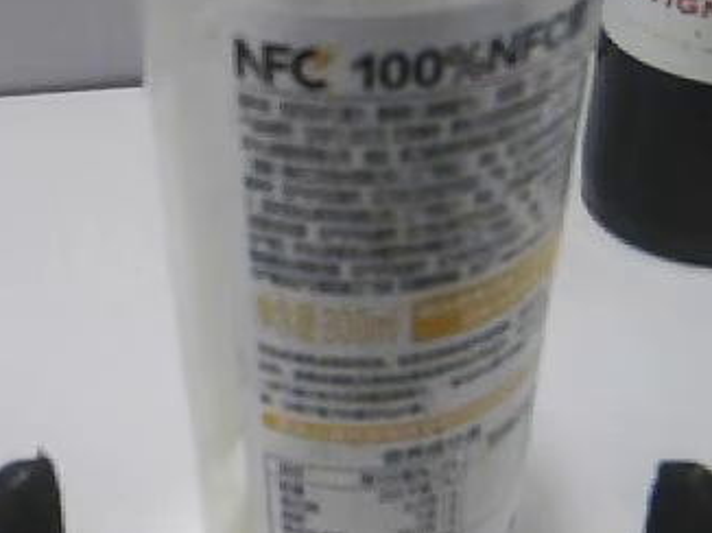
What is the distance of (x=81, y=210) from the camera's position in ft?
0.95

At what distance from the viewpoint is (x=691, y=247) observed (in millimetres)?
262

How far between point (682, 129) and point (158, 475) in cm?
13.8

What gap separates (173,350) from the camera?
0.25 metres

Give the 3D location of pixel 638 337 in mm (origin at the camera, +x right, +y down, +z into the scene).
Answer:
(65, 16, 247)

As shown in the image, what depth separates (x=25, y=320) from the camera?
25.4 centimetres

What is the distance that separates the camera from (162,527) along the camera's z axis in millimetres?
207

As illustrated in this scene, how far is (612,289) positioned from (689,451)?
5.1cm

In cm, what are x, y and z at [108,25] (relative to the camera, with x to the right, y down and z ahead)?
(-7.9, -7.7, 33.8)

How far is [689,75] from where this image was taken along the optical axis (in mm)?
237

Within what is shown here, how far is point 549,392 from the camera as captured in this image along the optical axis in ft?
0.77

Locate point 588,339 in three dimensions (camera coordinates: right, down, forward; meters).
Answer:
(0.053, 0.017, 0.246)

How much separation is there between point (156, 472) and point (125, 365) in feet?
0.11

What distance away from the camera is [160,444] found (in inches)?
8.79

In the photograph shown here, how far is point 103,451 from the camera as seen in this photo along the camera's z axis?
0.728ft

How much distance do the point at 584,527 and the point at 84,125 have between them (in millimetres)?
196
